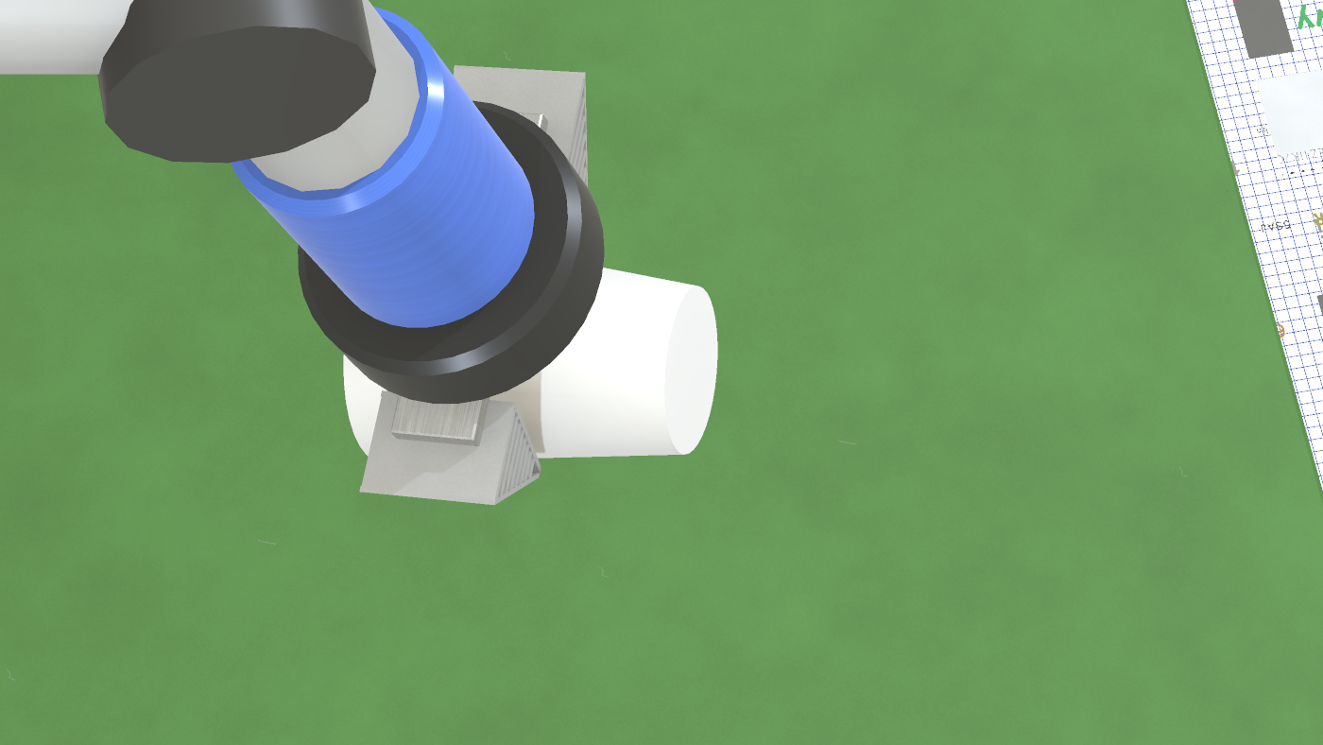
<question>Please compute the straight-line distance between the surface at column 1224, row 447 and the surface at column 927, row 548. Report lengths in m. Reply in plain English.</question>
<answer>Measured point to point, the surface at column 1224, row 447 and the surface at column 927, row 548 are 0.12 metres apart.</answer>
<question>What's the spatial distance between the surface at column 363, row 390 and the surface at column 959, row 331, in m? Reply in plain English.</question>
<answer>Straight-line distance, the surface at column 363, row 390 to the surface at column 959, row 331: 0.37 metres.</answer>
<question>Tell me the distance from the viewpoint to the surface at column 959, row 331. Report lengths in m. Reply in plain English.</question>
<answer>Relative to the camera, the surface at column 959, row 331 sits at a depth of 1.27 metres.</answer>
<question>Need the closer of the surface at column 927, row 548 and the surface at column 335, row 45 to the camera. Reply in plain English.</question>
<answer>Of the surface at column 927, row 548 and the surface at column 335, row 45, the shallower in depth is the surface at column 335, row 45.</answer>
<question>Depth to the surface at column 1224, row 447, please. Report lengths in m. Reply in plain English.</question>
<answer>The scene depth at the surface at column 1224, row 447 is 1.26 metres.</answer>
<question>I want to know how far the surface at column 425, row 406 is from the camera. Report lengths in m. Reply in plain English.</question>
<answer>Along the camera's viewing axis, the surface at column 425, row 406 is 0.91 metres out.</answer>
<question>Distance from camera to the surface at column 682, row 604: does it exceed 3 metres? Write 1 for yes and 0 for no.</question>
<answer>0</answer>
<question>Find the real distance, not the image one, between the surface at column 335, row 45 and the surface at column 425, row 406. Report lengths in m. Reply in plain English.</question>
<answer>From the surface at column 335, row 45 to the surface at column 425, row 406 it is 0.19 metres.</answer>
